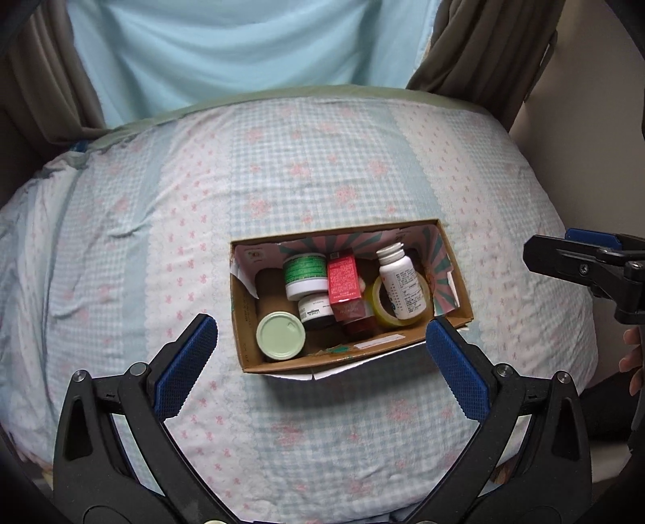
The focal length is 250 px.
[request] Checking: how far is the spot at pixel (x=227, y=43) from my camera right now? No need to be exact.
[reply] ~58 cm
[request] Depth-wise, which is further back, the spot at pixel (x=145, y=334) or the spot at pixel (x=530, y=296)?
[reply] the spot at pixel (x=530, y=296)
[request] Depth of the spot at pixel (x=470, y=106) from the viewer? No need to be exact.
[reply] ~69 cm
